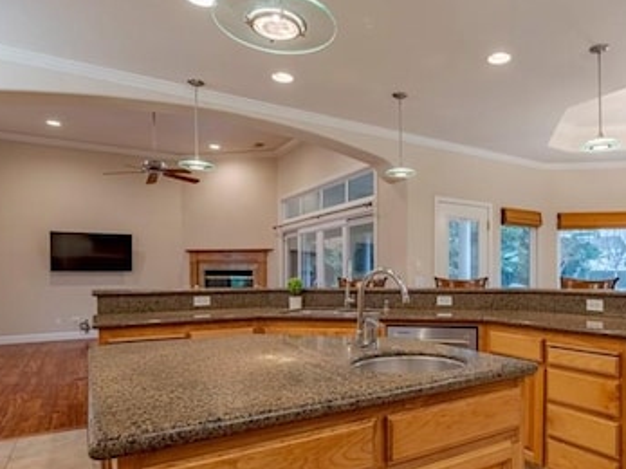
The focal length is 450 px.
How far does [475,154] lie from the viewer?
562cm

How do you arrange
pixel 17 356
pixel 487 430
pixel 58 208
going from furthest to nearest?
pixel 58 208
pixel 17 356
pixel 487 430

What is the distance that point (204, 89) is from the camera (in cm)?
428

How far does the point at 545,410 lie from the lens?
7.43ft

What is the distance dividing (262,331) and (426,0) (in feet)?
8.15

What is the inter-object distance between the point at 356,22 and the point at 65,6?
1697 millimetres

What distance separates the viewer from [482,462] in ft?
4.05

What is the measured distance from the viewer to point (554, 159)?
588cm

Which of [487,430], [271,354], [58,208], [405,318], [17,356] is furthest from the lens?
[58,208]

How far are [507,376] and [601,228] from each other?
565 cm

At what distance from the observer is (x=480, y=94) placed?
13.1 feet

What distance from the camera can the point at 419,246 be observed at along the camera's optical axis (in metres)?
5.18

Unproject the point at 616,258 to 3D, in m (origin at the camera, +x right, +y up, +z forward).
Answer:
(4.34, -0.33, 5.71)

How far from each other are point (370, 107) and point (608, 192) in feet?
12.5

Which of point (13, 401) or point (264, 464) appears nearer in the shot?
point (264, 464)

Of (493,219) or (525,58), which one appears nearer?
(525,58)

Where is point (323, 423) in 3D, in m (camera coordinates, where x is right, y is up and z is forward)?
(0.03, -0.46, 1.07)

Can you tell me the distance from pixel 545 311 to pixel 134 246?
25.1ft

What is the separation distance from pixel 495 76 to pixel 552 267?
355 centimetres

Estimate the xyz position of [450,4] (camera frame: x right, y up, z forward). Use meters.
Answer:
(0.84, 1.35, 2.71)

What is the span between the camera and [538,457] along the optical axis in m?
2.31

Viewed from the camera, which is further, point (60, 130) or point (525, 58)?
point (60, 130)

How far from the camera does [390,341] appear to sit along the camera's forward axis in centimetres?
190
